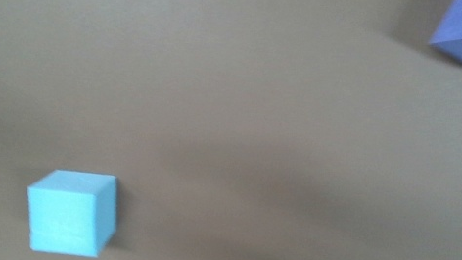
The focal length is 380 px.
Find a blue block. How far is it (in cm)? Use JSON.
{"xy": [72, 213], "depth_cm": 32.7}
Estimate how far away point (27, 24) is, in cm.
34.6
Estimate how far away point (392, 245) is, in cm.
37.7
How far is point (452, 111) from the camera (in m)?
0.34
